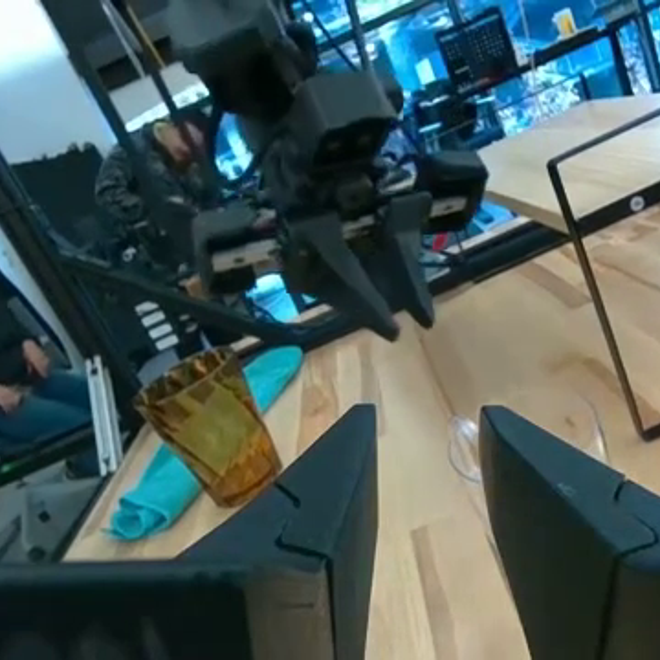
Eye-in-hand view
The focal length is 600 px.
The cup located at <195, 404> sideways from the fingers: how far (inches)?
Left: 6.2 in
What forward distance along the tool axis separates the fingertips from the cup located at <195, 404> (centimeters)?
31.5 cm
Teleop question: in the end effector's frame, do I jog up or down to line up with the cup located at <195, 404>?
Down
